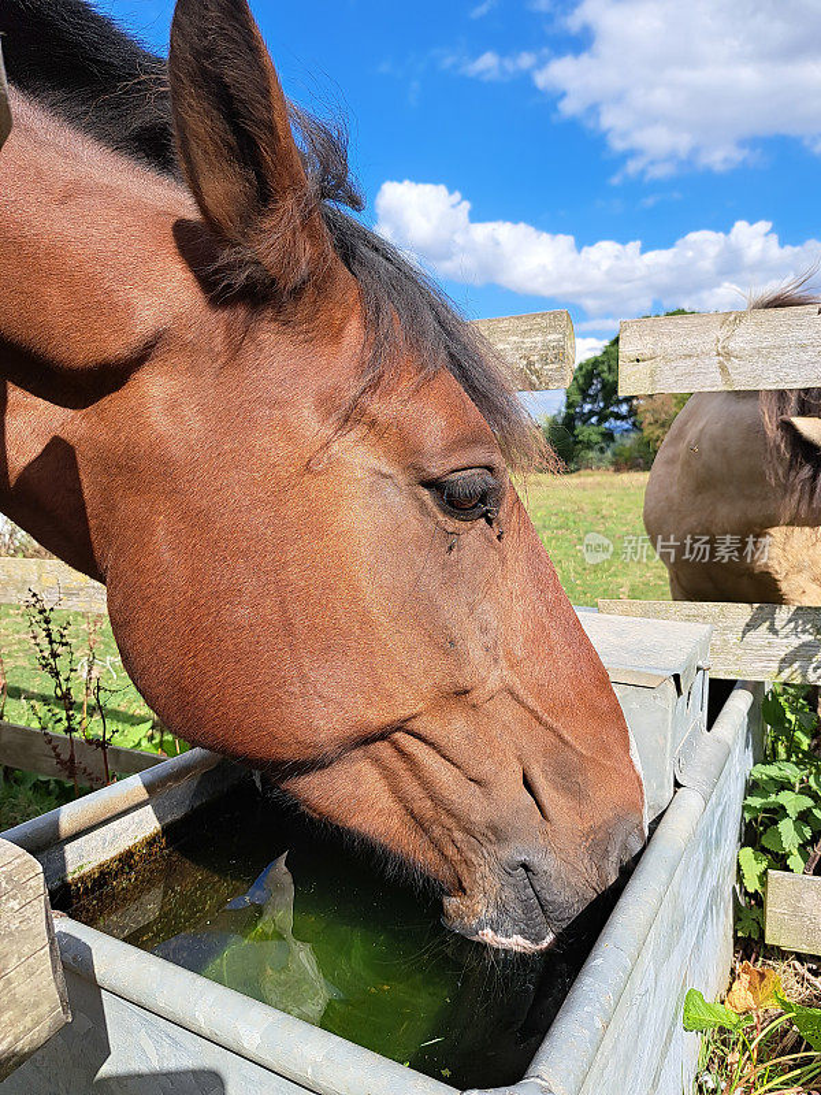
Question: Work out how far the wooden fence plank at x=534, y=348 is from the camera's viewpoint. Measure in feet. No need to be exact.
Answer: 5

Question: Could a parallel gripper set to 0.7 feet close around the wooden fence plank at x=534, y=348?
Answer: Yes

